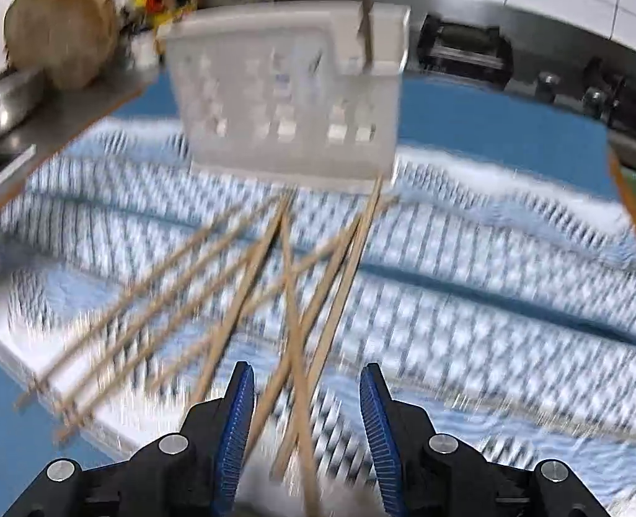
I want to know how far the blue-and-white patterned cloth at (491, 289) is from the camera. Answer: 236 millimeters or so.
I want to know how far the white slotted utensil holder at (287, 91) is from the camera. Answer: 264 millimeters or so.
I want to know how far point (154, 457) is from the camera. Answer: 69 millimeters or so.
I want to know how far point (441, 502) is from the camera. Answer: 63 millimeters or so.
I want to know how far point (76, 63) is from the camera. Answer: 649 millimeters or so.
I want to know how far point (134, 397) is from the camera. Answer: 197 millimeters or so.
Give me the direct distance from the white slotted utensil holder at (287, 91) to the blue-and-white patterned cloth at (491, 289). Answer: About 201 millimeters.
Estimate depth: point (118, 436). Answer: Its depth is about 179 millimeters.
